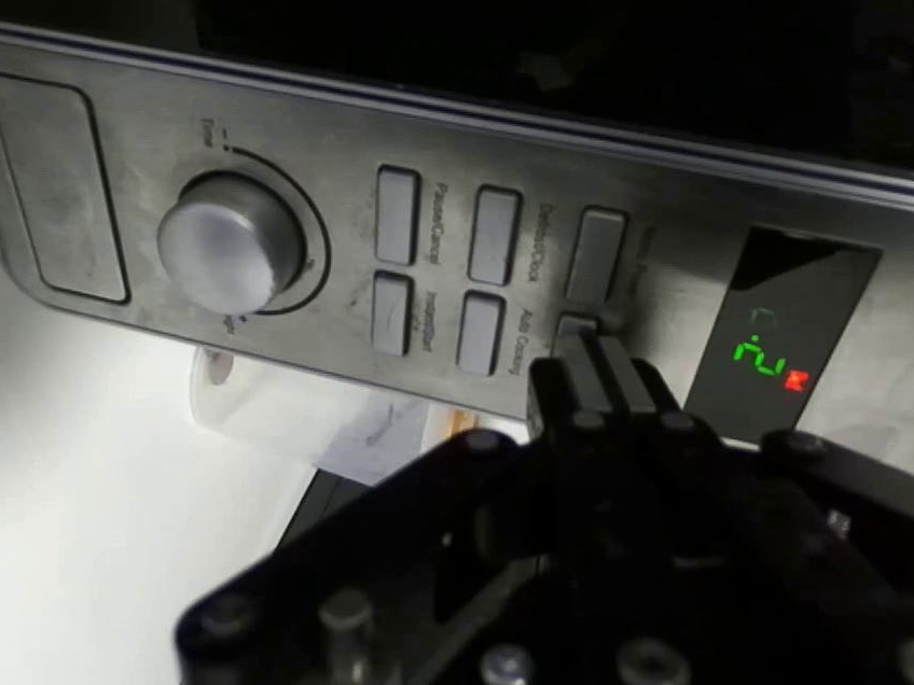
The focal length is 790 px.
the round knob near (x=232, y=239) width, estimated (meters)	0.029
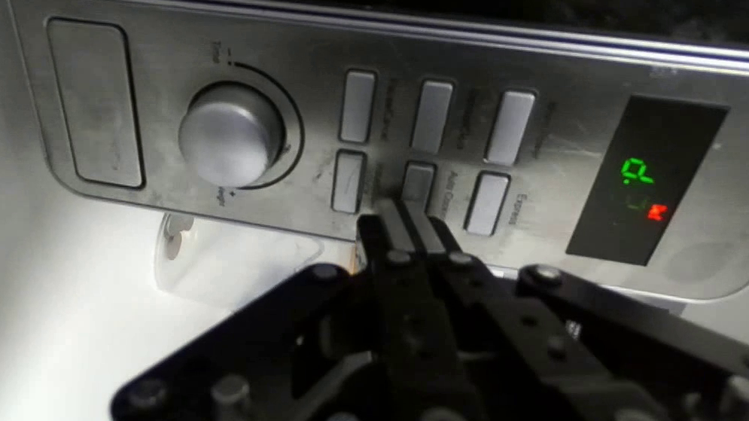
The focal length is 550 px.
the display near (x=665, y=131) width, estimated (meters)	0.025
